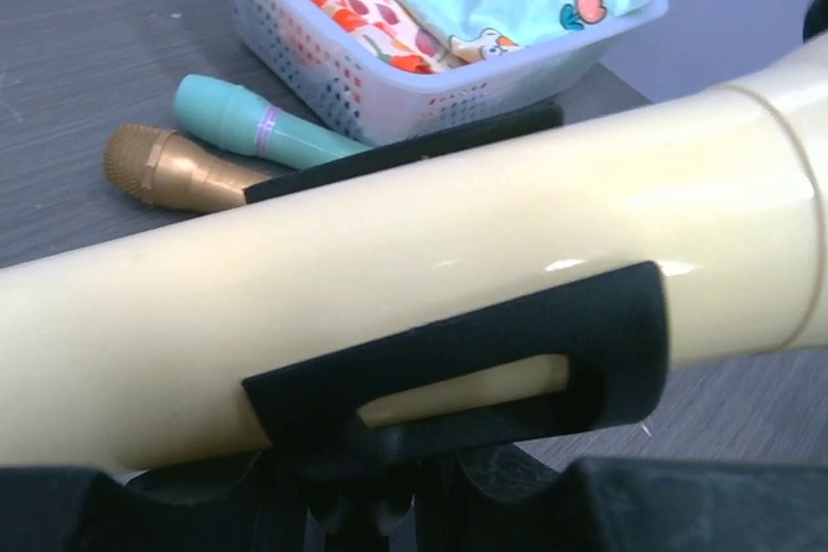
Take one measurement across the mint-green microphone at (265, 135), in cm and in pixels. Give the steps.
Actual size ≈ 3.5 cm
Edge pixels: (257, 155), (277, 108)
Apparent size = √((277 − 257)² + (155 − 108)²) = 51 px
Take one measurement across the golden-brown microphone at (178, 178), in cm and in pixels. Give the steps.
Actual size ≈ 4.3 cm
Edge pixels: (165, 206), (196, 143)
Apparent size = √((196 − 165)² + (206 − 143)²) = 70 px
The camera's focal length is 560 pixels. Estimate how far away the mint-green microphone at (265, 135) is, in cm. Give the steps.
Distance = focal length × actual size ÷ apparent size = 560 × 3.5 ÷ 51 = 38.4 cm
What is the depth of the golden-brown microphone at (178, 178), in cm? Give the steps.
Distance = focal length × actual size ÷ apparent size = 560 × 4.3 ÷ 70 = 34.4 cm
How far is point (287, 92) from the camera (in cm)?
45.9
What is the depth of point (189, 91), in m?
0.374
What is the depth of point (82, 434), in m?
0.070
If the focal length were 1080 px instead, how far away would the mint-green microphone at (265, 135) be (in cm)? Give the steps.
Distance = focal length × actual size ÷ apparent size = 1080 × 3.5 ÷ 51 = 74.1 cm
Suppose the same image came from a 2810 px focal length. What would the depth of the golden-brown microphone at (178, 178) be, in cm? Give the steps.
Distance = focal length × actual size ÷ apparent size = 2810 × 4.3 ÷ 70 = 172.6 cm
